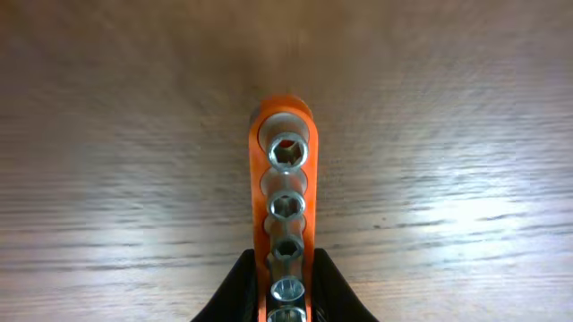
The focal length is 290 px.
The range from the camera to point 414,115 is 4 in.
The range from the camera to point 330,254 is 4 in.
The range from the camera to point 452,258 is 5 in.
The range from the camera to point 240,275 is 3 in.
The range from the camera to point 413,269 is 5 in.
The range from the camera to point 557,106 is 4 in.
